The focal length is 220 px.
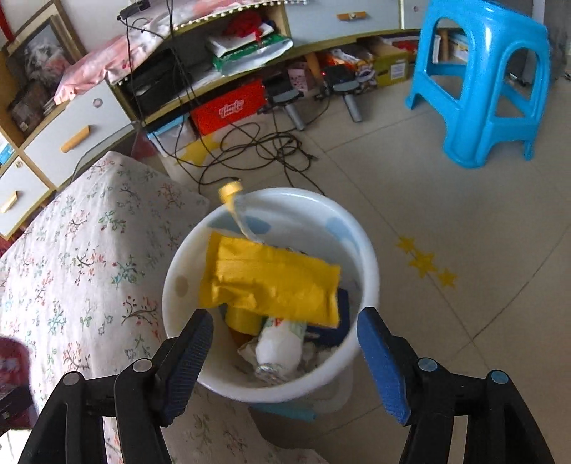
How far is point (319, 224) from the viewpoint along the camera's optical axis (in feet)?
0.751

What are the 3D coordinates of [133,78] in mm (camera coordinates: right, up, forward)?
(-409, 436, 446)

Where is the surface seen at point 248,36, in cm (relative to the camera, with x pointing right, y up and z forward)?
(-10.9, 61.5, 53.2)

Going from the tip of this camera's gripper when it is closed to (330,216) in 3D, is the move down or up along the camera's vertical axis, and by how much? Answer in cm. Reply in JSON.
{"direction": "up", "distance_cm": 5.7}

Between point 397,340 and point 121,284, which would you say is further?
point 121,284

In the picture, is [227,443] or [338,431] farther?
[338,431]

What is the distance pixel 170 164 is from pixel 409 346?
0.834 m

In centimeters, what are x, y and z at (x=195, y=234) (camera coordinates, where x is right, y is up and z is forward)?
(-8.7, 0.5, 22.2)

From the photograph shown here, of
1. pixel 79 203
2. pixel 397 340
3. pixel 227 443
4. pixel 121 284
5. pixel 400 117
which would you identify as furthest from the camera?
pixel 400 117

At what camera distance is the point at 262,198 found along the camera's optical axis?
0.229 metres

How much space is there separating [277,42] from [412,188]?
550 mm

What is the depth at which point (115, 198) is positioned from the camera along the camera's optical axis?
267mm

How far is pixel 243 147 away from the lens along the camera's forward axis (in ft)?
2.257

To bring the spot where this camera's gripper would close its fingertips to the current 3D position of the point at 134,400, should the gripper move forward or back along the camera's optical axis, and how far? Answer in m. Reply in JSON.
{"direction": "back", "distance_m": 0.080}

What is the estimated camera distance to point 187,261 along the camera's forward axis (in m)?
0.220

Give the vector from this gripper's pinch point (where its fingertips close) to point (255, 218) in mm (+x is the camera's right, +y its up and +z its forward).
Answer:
(-32, 58, 117)

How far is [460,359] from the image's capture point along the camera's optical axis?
0.314 m

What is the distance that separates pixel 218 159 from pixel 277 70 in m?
0.374

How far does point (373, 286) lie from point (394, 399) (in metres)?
0.103

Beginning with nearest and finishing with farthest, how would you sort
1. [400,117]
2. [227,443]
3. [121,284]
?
[227,443]
[121,284]
[400,117]

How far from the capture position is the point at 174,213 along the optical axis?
0.367m

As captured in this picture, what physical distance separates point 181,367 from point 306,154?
621 millimetres

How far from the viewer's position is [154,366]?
0.065m

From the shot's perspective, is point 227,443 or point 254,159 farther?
point 254,159

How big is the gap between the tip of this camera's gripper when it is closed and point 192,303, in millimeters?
124

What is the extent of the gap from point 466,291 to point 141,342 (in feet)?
1.711

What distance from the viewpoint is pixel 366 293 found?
158 millimetres
